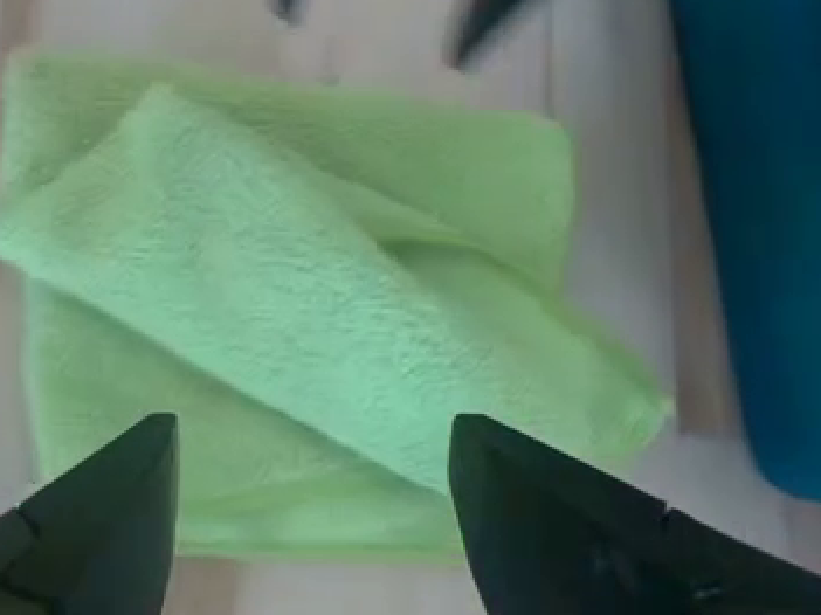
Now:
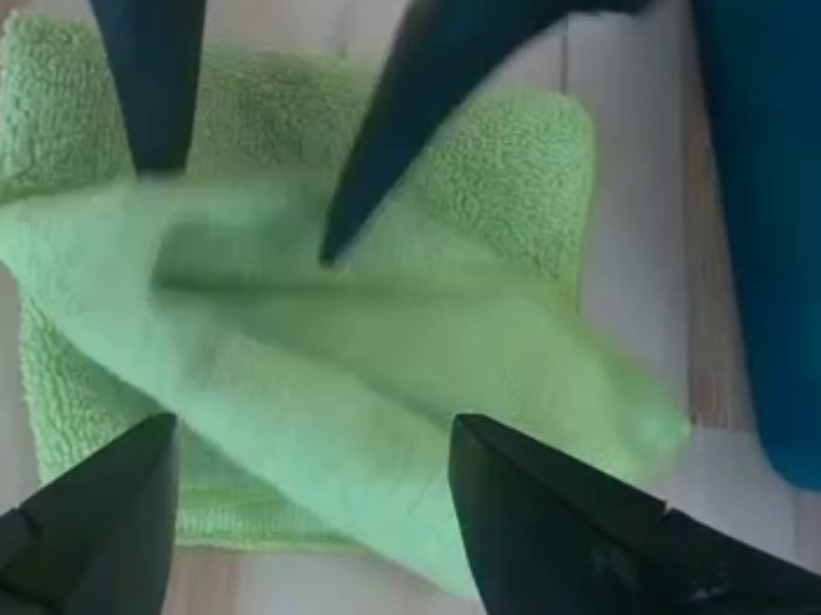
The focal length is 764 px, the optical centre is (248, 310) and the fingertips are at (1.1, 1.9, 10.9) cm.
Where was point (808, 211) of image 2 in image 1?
[787, 222]
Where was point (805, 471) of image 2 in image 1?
[791, 475]
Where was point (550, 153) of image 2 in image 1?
[531, 172]
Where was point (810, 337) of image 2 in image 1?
[793, 345]
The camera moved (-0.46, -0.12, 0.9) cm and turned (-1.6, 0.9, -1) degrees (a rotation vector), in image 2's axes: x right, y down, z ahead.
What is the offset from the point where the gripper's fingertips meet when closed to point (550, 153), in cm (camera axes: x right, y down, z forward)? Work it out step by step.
In image 1: (531, 172)
Lens distortion: small
Without the rotation = (531, 172) rotated by (1.6, -0.9, 1) degrees = (521, 156)
Disparity in x = 521 − 550 = -29 px
Pixels from centre = 521 − 248 = 273 px
Depth = (focal length × move right − pixels from centre × move ahead) ÷ disparity = (764 × (-0.46) − 273 × 0.9) ÷ (-29) = (-351.44 − 245.7) ÷ (-29) = -597.14 ÷ (-29) = 20.6 cm
Right of the camera = (x − centre x) × depth ÷ focal length = (550 − 248) × 20.6 ÷ 764 = 8.1 cm
Down from the camera = (y − centre y) × depth ÷ focal length = (153 − 310) × 20.6 ÷ 764 = -4.2 cm
Offset = (right, down, depth) − fingertips = (8.1, -4.2, 20.6) − (1.1, 1.9, 10.9) = (7.0, -6.1, 9.7) cm
Between the fingers? no
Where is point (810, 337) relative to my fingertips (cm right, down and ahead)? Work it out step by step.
In image 1: (793, 345)
Lens distortion: small
Without the rotation = (793, 345) rotated by (1.6, -0.9, 1) degrees = (774, 333)
Disparity in x = 774 − 810 = -36 px
Pixels from centre = 774 − 248 = 526 px
Depth = (focal length × move right − pixels from centre × move ahead) ÷ disparity = (764 × (-0.46) − 526 × 0.9) ÷ (-36) = (-351.44 − 473.4) ÷ (-36) = -824.84 ÷ (-36) = 22.9 cm
Right of the camera ≈ 17.1 cm
Down from the camera ≈ 0.8 cm
Offset = (right, down, depth) − fingertips = (17.1, 0.8, 22.9) − (1.1, 1.9, 10.9) = (16.0, -1.1, 12.0) cm
Between the fingers? no
